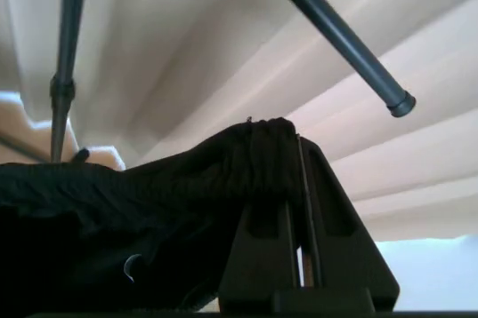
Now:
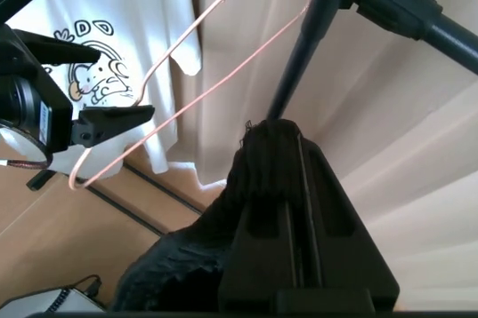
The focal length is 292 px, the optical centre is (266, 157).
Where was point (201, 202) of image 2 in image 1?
[32, 143]
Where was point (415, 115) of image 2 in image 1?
[252, 42]
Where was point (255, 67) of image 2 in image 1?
out of view
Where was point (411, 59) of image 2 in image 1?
out of view
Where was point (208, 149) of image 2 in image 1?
[32, 73]
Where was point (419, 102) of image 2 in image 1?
[255, 28]
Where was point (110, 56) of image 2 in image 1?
out of view
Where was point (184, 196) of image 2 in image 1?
[6, 136]
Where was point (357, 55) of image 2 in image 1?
out of view
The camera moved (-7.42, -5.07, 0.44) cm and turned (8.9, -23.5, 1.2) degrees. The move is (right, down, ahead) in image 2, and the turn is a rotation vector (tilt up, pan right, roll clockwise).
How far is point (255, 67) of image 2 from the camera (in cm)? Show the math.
In image 1: out of view, so can't triangulate
Depth by eye ≈ 67.3 cm
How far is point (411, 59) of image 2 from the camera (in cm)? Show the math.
In image 1: out of view, so can't triangulate
Depth by eye ≈ 45.3 cm
